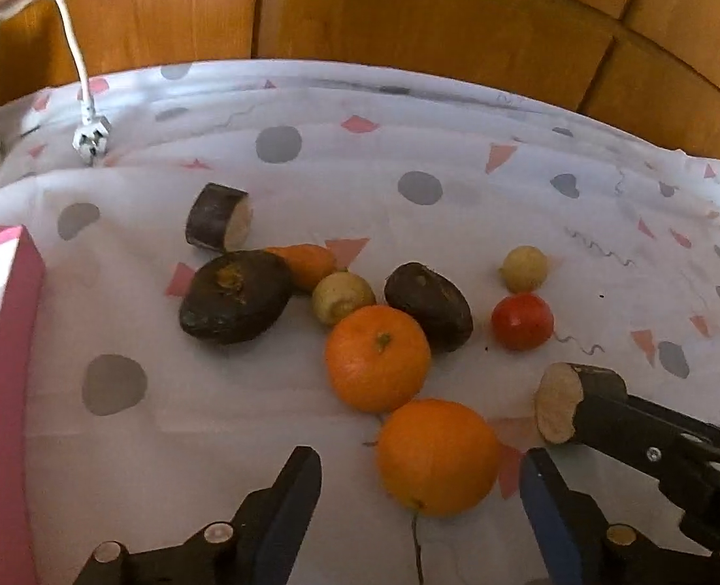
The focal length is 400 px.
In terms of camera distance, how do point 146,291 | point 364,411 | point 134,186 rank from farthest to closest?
point 134,186
point 146,291
point 364,411

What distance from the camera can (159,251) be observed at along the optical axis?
0.615 feet

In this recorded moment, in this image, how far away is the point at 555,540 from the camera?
0.071 metres

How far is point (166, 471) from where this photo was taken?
0.120 metres

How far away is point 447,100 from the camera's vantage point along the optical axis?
385 mm

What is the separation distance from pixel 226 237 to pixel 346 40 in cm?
28.7

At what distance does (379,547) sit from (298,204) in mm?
185

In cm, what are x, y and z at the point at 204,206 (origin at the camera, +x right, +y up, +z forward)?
(-7.4, 4.2, 17.7)

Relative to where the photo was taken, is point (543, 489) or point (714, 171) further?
point (714, 171)

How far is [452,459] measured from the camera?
0.359 feet

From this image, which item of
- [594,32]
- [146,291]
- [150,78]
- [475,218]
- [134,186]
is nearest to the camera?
[146,291]

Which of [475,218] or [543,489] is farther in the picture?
[475,218]

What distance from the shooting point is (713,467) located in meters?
0.063

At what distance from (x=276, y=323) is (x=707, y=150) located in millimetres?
705

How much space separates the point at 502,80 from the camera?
0.393 m

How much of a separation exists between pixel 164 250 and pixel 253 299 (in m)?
0.076

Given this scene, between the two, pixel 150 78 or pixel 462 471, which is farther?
pixel 150 78

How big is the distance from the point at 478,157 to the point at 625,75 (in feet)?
1.035

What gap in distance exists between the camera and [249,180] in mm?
239

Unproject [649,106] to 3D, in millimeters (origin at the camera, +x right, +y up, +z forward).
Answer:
(377, 276, 403)

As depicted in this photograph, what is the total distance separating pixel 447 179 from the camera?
0.273 metres

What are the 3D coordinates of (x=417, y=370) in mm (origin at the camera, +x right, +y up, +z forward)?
(20, -27, 138)

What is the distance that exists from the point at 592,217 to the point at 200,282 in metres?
0.289
